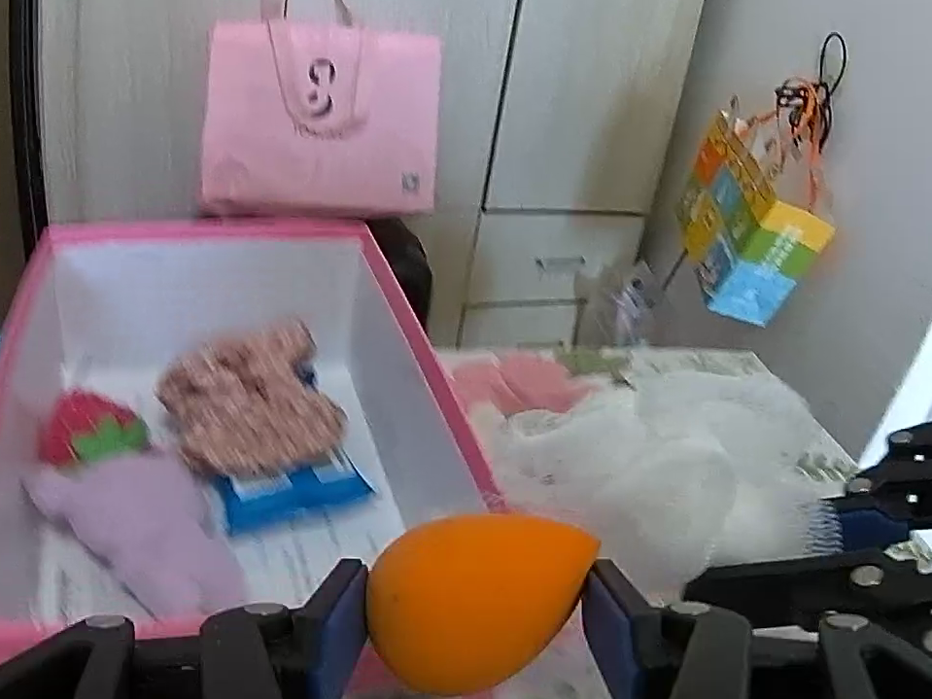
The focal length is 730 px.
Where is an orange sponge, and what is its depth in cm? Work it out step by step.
Pixel: (464, 598)
Endpoints: (366, 604), (574, 604)
Size in the image = 574 - 366 = 208 px
Actual size ≈ 4.0 cm
Depth = focal length × actual size / size in the image = 730 × 4.0 / 208 = 14.0 cm
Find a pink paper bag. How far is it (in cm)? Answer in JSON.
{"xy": [324, 120], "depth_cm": 89.3}
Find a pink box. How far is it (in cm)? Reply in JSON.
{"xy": [113, 299], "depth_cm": 41.3}
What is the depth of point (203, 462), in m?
0.361
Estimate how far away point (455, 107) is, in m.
1.070
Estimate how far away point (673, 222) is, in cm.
126.8
